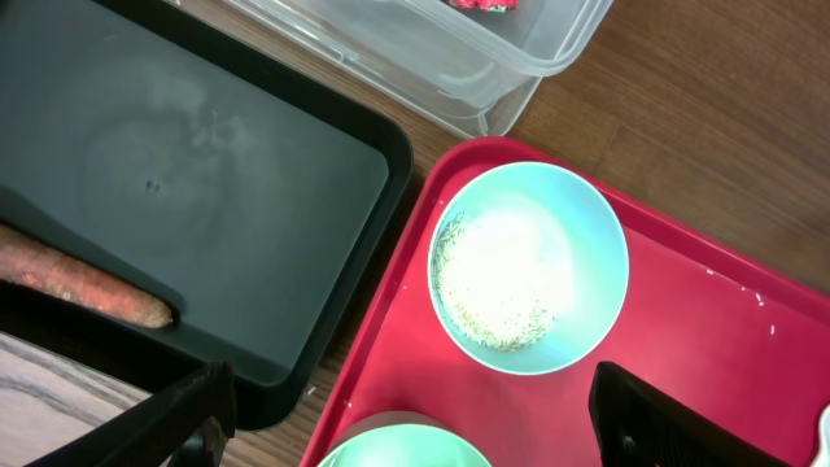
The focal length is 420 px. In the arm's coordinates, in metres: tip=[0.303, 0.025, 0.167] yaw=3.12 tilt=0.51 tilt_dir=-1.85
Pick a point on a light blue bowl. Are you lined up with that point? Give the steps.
Light blue bowl: pixel (534, 188)
Spot straight below the gripper: (376, 298)
Gap right in the image ≈ 0.097 m
Gap up in the image ≈ 0.068 m
Image right, in the arm's axes = (cos(yaw), sin(yaw)) = (cos(3.12), sin(3.12)) = (-1.000, 0.022)
Image up, in the arm's axes = (-sin(yaw), cos(yaw)) = (-0.022, -1.000)
Move = gap right × image right + gap up × image up = 0.097 × (-1.000, 0.022) + 0.068 × (-0.022, -1.000) = (-0.098, -0.066) m
Target = tip + move = (0.303, 0.025) + (-0.098, -0.066) = (0.205, -0.041) m
Distance to move = √((-0.098)² + (-0.066)²) = 0.118 m
Lined up (within 0.02 m)? 0.118 ≥ 0.02, so no
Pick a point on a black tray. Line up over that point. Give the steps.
Black tray: pixel (214, 183)
Spot straight below the gripper: (376, 298)
Gap right in the image ≈ -0.098 m
Gap up in the image ≈ 0.069 m
Image right, in the arm's axes = (cos(yaw), sin(yaw)) = (cos(3.12), sin(3.12)) = (-1.000, 0.022)
Image up, in the arm's axes = (-sin(yaw), cos(yaw)) = (-0.022, -1.000)
Move = gap right × image right + gap up × image up = -0.098 × (-1.000, 0.022) + 0.069 × (-0.022, -1.000) = (0.096, -0.071) m
Target = tip + move = (0.303, 0.025) + (0.096, -0.071) = (0.399, -0.046) m
Distance to move = √(0.096² + (-0.071)²) = 0.119 m
Lined up already (within 0.02 m)? 0.119 ≥ 0.02, so no
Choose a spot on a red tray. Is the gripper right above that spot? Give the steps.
Red tray: pixel (719, 335)
Spot straight below the gripper: (376, 298)
Gap right in the image ≈ 0.251 m
Gap up in the image ≈ -0.031 m
Image right, in the arm's axes = (cos(yaw), sin(yaw)) = (cos(3.12), sin(3.12)) = (-1.000, 0.022)
Image up, in the arm's axes = (-sin(yaw), cos(yaw)) = (-0.022, -1.000)
Move = gap right × image right + gap up × image up = 0.251 × (-1.000, 0.022) + (-0.031) × (-0.022, -1.000) = (-0.250, 0.037) m
Target = tip + move = (0.303, 0.025) + (-0.250, 0.037) = (0.053, 0.062) m
Distance to move = √((-0.250)² + 0.037²) = 0.253 m
Lined up (within 0.02 m)? 0.253 ≥ 0.02, so no
